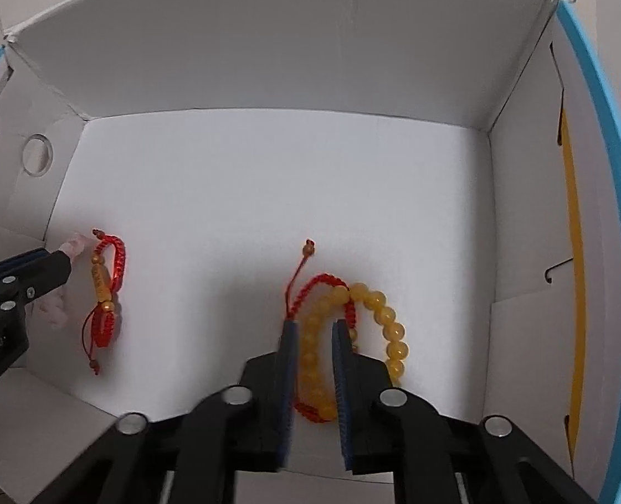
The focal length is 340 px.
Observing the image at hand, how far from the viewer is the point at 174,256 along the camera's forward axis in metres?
0.199

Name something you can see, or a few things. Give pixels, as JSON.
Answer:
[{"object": "yellow bead bracelet", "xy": [392, 330]}, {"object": "red braided cord bracelet", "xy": [320, 279]}]

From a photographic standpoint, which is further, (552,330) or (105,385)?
(105,385)

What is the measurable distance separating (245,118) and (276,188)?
0.197 ft

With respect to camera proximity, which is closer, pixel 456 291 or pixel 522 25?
pixel 522 25

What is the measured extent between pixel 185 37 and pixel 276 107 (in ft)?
0.260

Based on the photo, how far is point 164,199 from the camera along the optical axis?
0.210 meters

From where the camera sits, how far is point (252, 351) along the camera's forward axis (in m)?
0.180

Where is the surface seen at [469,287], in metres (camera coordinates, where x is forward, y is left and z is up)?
(0.175, -0.088, -0.020)

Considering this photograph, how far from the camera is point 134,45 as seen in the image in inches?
6.30

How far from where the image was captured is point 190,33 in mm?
154

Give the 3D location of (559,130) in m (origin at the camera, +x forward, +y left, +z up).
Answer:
(0.105, -0.101, 0.049)

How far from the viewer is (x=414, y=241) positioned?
7.28 inches

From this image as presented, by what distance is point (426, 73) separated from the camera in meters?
0.163

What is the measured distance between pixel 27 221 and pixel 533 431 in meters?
0.337

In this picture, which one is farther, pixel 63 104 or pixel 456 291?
pixel 63 104

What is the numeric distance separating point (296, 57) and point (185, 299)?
0.153 meters

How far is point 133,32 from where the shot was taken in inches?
5.91
